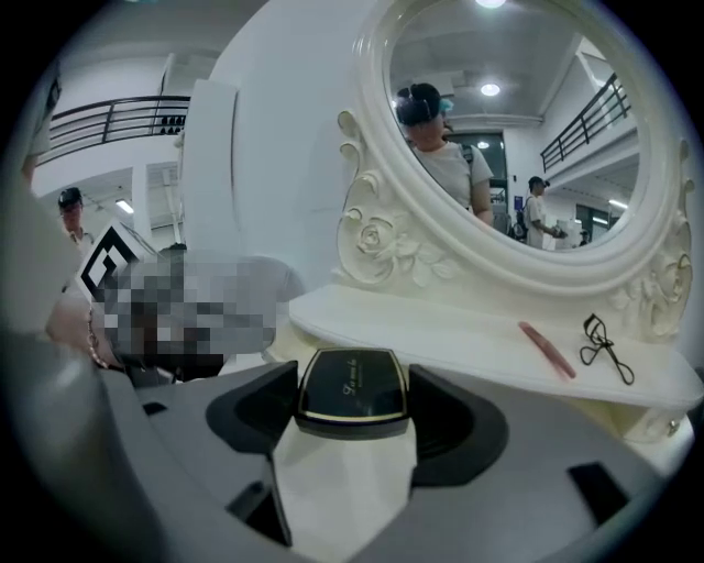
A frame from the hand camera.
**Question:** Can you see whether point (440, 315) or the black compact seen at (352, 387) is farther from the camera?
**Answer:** Point (440, 315) is more distant.

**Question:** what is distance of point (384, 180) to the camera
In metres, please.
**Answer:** I'd estimate 0.217 m.

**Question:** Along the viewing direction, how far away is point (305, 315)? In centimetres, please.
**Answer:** 23.0 cm or so.

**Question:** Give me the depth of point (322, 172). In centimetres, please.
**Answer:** It's roughly 33.4 cm from the lens.

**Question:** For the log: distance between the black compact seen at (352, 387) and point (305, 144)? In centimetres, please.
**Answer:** I get 49.6 cm.

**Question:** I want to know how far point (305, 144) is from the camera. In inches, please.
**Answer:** I'd say 13.2 in.

